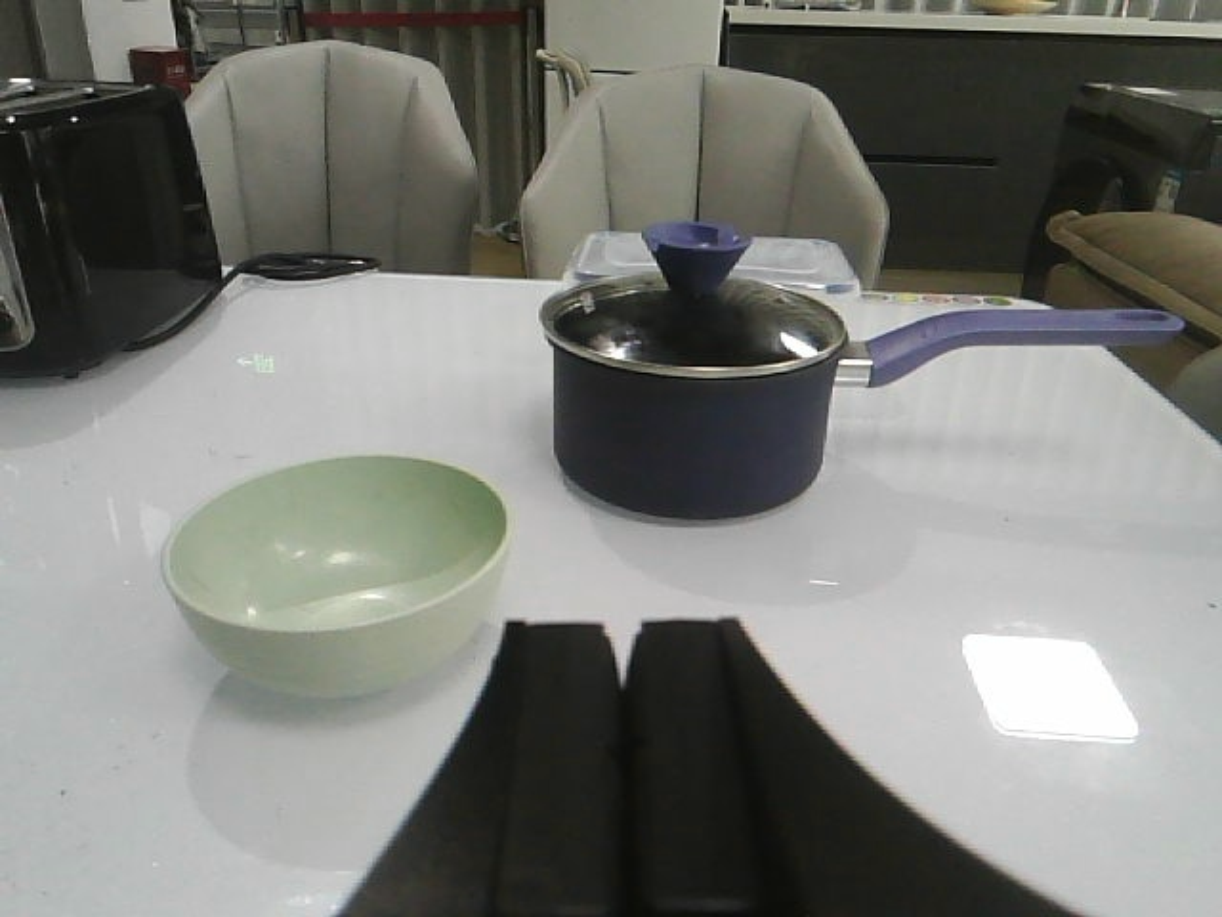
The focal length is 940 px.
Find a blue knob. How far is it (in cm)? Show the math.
Pixel: (697, 245)
Edge pixels: (696, 222), (696, 297)
Size in pixels = 297 - 222 = 75 px
Physical size ~ 4.3 cm
Distance from the camera = focal length * physical size / size in pixels = 940 * 4.3 / 75 = 53.9 cm
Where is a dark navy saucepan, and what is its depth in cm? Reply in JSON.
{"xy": [697, 430], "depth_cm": 47.2}
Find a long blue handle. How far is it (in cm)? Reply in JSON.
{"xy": [1011, 333], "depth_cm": 50.6}
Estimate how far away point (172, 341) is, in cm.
73.6
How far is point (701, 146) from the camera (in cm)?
134.2
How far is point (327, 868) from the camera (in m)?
0.30
